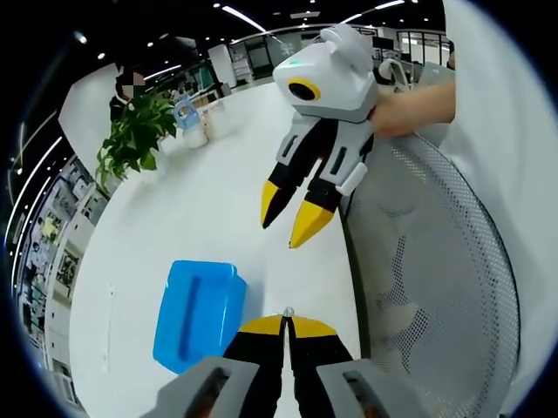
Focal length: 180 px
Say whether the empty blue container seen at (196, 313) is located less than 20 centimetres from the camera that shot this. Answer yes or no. No
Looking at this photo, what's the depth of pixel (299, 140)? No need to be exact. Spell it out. Seventeen centimetres
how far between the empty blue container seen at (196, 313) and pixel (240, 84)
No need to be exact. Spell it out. Five hundred eighty centimetres
